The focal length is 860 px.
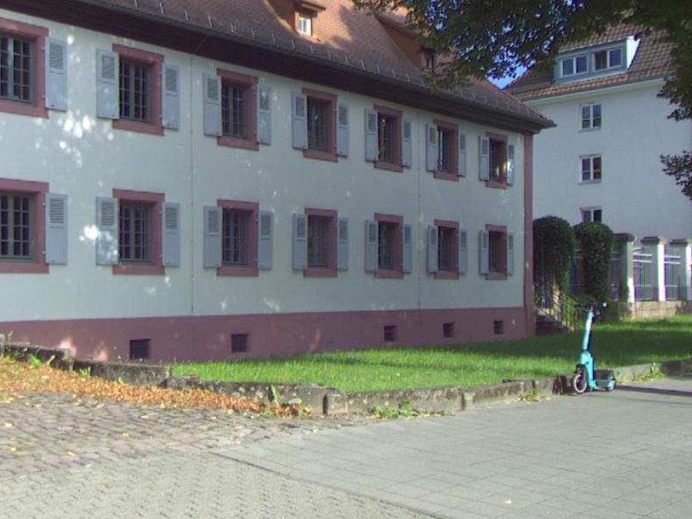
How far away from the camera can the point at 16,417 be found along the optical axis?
785 cm

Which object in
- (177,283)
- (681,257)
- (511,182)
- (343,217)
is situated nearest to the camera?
(177,283)

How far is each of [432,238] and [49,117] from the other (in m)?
13.6

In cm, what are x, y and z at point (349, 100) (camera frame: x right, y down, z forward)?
(2, -411, 2387)

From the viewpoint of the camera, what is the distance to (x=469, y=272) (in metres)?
28.7

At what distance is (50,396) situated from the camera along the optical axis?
9088mm

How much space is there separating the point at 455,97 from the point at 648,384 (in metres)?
15.3

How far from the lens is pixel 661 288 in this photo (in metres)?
41.5

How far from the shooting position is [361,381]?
1245 cm

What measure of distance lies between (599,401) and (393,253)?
571 inches

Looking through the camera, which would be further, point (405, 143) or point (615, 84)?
point (615, 84)

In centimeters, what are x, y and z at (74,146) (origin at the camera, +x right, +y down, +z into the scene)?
(-544, -221, 1682)

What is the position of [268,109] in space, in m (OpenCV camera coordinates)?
(-1.93, -3.56, 21.38)

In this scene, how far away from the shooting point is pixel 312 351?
60.7ft

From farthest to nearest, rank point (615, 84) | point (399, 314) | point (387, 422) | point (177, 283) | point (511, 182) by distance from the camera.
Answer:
point (615, 84)
point (511, 182)
point (399, 314)
point (177, 283)
point (387, 422)

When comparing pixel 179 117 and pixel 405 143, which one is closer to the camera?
pixel 179 117

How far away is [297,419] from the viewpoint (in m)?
8.97

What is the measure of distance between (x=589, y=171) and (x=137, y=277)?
3667 cm

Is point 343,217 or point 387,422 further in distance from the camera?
point 343,217

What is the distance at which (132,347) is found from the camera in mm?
17838

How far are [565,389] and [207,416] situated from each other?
616 centimetres

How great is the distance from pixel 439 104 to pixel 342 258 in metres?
6.48

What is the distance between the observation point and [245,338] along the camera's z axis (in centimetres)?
2072
